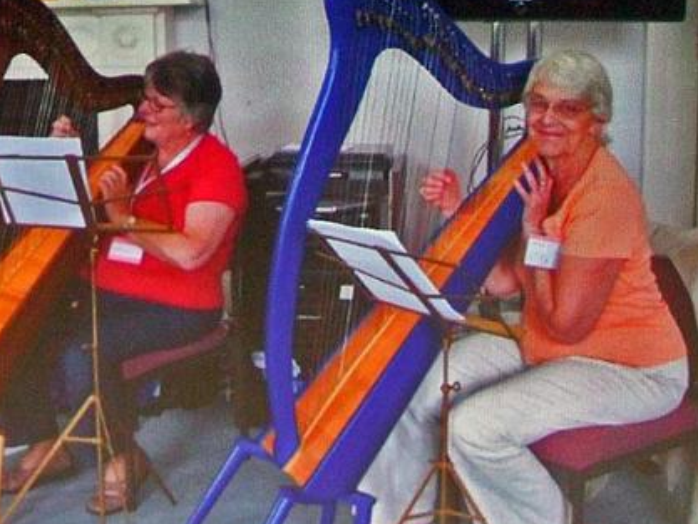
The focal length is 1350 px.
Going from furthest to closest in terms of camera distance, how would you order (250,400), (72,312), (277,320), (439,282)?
(250,400) → (72,312) → (439,282) → (277,320)

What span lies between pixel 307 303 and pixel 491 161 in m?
0.58

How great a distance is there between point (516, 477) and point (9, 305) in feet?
3.56

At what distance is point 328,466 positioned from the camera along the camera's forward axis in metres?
2.17

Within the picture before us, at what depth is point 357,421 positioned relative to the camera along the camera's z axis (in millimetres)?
2202

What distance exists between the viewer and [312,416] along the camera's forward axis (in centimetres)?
226

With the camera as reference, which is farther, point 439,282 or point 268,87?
point 268,87

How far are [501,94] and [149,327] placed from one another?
34.0 inches

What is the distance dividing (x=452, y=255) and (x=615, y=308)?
30 centimetres

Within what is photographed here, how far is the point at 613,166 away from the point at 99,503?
4.20 feet

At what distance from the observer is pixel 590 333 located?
95.2 inches

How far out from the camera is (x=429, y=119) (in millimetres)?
3869

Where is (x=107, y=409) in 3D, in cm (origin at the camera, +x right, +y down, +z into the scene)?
(-50, 30, 277)

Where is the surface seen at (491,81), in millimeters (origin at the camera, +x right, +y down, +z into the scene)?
(265, -337, 2542)

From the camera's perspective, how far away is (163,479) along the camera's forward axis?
310 cm

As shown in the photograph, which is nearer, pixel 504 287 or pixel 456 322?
pixel 456 322

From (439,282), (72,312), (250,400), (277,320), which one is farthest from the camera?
(250,400)

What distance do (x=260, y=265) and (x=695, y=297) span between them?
3.87ft

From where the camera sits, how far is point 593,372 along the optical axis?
94.4 inches

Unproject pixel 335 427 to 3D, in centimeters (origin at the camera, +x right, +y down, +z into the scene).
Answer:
(-2, 27, 220)

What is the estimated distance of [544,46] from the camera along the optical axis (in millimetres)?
3773

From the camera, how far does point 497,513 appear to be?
2.36 meters
